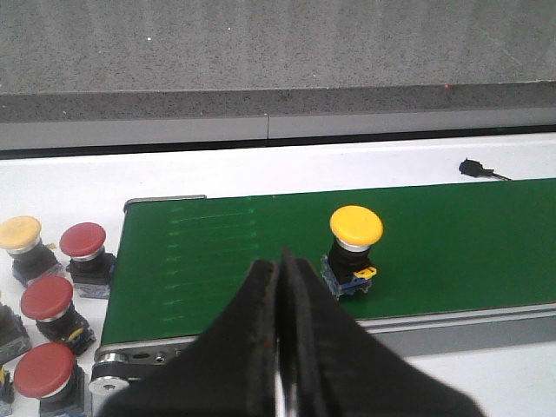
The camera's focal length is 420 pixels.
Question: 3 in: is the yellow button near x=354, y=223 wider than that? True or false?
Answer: false

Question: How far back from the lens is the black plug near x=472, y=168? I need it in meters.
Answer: 0.573 m

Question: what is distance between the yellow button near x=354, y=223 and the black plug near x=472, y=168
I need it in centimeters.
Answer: 33.7 cm

